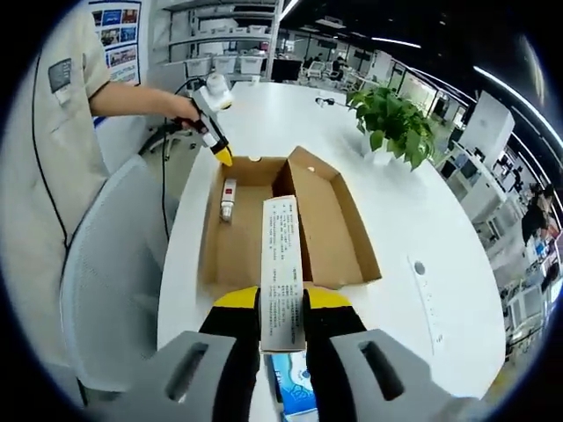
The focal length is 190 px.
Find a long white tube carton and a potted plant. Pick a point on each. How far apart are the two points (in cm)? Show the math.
Long white tube carton: pixel (282, 336), depth ≈ 8.9 cm
Potted plant: pixel (396, 127), depth ≈ 47.9 cm
Offset in the image plane ≈ 49.7 cm
Depth offset = 47.9 − 8.9 = 39.0 cm
Straight-line distance = √(offset in the image plane² + depth offset²) = √(49.7² + 39.0²) = 63.2 cm
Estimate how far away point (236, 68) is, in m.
1.721
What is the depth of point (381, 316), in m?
0.287
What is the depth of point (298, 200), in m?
0.336
